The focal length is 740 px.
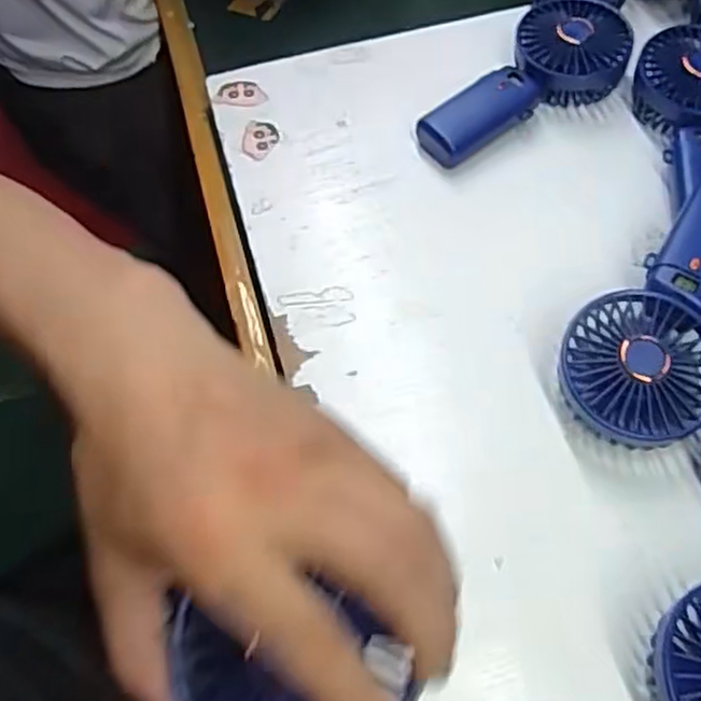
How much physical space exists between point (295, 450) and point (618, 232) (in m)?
0.331

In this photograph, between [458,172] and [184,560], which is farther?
[458,172]

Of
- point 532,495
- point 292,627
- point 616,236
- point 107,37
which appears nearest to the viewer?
point 292,627

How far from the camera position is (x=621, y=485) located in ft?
1.366

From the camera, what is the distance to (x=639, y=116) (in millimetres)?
544

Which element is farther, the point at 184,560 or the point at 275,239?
the point at 275,239

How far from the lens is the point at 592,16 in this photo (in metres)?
0.533

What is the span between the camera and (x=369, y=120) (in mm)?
554

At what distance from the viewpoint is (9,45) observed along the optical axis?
0.726 meters

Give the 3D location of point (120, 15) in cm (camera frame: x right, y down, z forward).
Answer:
(-21.3, -31.7, 68.7)

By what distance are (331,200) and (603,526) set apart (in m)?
0.277

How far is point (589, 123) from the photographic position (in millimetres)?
551

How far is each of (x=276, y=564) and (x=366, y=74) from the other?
0.456 m

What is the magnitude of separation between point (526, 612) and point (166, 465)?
225 millimetres

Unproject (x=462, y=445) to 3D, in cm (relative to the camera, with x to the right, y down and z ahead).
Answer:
(6.7, 5.2, 43.3)

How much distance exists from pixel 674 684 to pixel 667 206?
31.2 centimetres

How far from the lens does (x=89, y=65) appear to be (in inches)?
28.23

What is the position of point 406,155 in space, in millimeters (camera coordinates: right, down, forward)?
(43, -145, 533)

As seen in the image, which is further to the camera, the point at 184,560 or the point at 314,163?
the point at 314,163

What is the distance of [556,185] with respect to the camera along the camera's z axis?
19.93 inches

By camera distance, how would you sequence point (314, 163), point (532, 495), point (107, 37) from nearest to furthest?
1. point (532, 495)
2. point (314, 163)
3. point (107, 37)

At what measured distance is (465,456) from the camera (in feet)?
1.412

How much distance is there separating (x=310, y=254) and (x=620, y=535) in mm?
256
